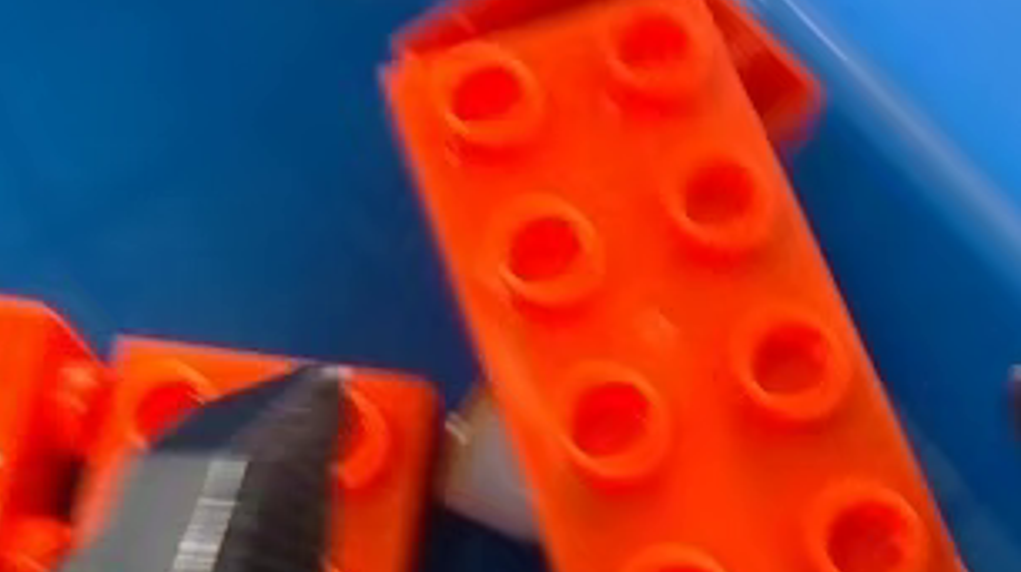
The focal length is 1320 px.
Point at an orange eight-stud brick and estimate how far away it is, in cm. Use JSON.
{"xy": [651, 329], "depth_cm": 11.0}
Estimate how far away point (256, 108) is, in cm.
14.5
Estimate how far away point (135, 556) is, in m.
0.072
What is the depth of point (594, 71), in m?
0.118
